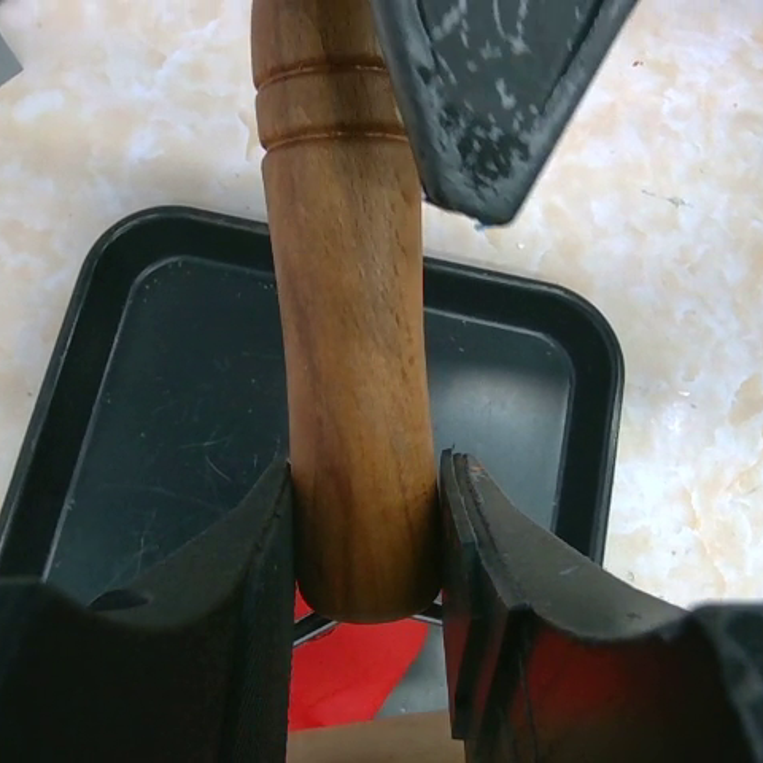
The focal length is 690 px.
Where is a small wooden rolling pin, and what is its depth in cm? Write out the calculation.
Pixel: (339, 170)
Opposite edges: (282, 314), (421, 301)
Apparent size = sqrt((421 - 282)**2 + (314 - 301)**2) = 140 px
Actual size ~ 2.4 cm
Distance from the camera = focal length * actual size / apparent size = 690 * 2.4 / 140 = 11.8 cm
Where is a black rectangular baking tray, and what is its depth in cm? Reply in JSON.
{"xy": [158, 428], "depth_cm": 30.6}
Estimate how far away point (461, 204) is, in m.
0.087
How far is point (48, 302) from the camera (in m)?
0.316
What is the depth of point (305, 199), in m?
0.113
